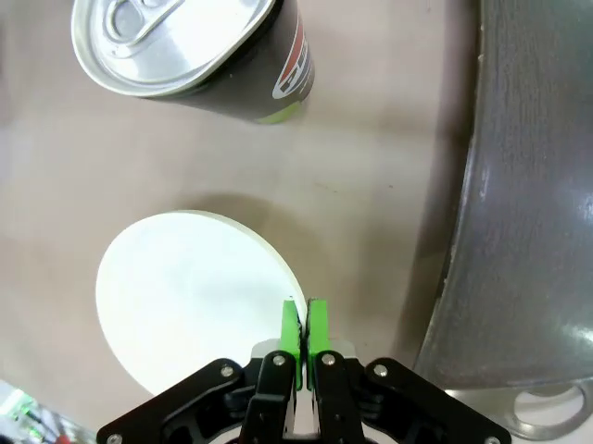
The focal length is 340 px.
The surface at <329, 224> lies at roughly 0.179 meters from the camera.
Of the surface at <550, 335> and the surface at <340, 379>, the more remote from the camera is the surface at <550, 335>.
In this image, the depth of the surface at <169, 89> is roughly 0.060 meters.
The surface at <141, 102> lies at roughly 0.170 meters from the camera.
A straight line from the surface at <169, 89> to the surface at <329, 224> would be 0.129 meters long.
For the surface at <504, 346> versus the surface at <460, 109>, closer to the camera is the surface at <460, 109>.
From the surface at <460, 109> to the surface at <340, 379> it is 0.146 meters.
